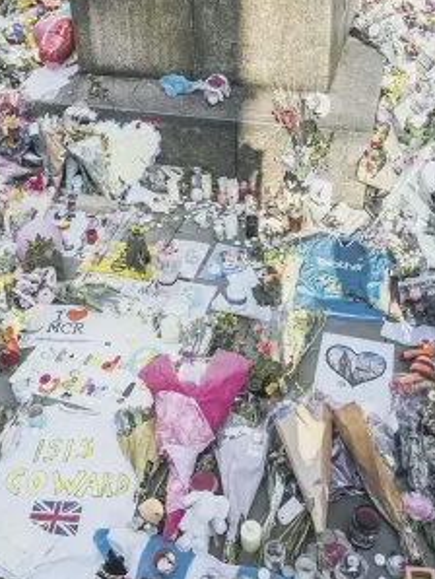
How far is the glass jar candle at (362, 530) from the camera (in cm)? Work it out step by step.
Edge pixels: (365, 505), (365, 549)
Actual size ≈ 18.7 cm
Size in the image = 549 − 505 = 44 px
Focal length ≈ 690 px
Depth = focal length × actual size ÷ size in the image = 690 × 18.7 ÷ 44 = 293.2 cm
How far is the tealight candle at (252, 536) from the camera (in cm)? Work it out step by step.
Edge pixels: (251, 518), (251, 553)
Actual size ≈ 14.4 cm
Size in the image = 553 − 518 = 35 px
Depth = focal length × actual size ÷ size in the image = 690 × 14.4 ÷ 35 = 283.9 cm
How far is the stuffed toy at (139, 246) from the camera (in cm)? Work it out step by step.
Edge pixels: (135, 224), (139, 273)
Actual size ≈ 31.7 cm
Size in the image = √((139 − 135)² + (273 − 224)²) = 49 px
Depth = focal length × actual size ÷ size in the image = 690 × 31.7 ÷ 49 = 446.4 cm
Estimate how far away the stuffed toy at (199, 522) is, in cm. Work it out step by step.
Edge pixels: (202, 491), (202, 553)
Actual size ≈ 26.3 cm
Size in the image = 553 − 491 = 62 px
Depth = focal length × actual size ÷ size in the image = 690 × 26.3 ÷ 62 = 292.7 cm
